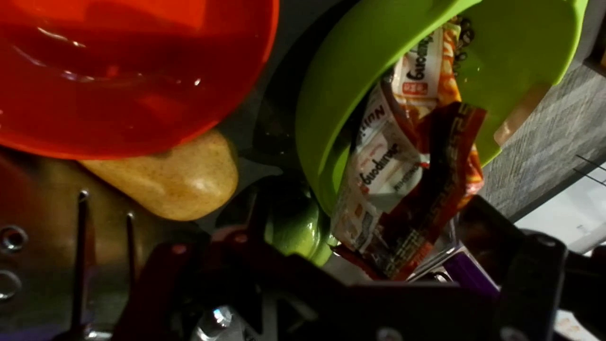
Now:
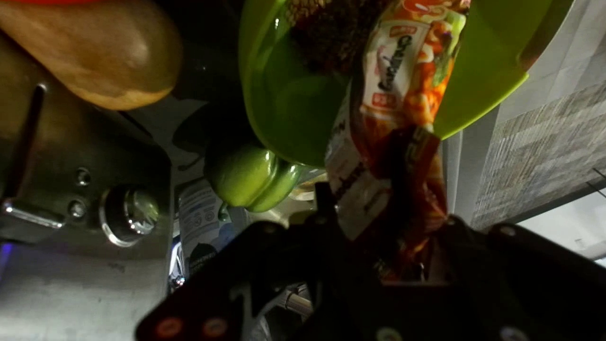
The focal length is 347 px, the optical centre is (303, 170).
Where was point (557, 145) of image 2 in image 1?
[538, 140]
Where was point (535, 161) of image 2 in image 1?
[521, 158]
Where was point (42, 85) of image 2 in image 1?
[130, 214]
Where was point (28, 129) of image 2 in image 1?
[131, 257]
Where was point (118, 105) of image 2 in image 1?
[191, 218]
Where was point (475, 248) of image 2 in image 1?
on the gripper
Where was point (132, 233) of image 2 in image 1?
[217, 328]
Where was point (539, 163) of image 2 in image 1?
[525, 159]
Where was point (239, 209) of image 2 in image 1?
hidden
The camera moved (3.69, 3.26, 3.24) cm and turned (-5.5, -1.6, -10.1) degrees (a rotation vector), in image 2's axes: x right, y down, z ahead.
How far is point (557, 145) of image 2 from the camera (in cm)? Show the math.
In image 1: (538, 140)
Lens distortion: small
With the camera's turn undone = (538, 140) rotated by (5.5, 1.6, 10.1) degrees = (559, 149)
Shift in y = 149 − 145 = 4 px, too small to triangulate
Estimated depth ≈ 304.5 cm
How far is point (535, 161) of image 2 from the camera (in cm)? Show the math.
In image 1: (521, 158)
Lens distortion: small
With the camera's turn undone = (521, 158) rotated by (5.5, 1.6, 10.1) degrees = (537, 164)
Shift in y = 164 − 161 = 3 px, too small to triangulate
Estimated depth ≈ 323.7 cm
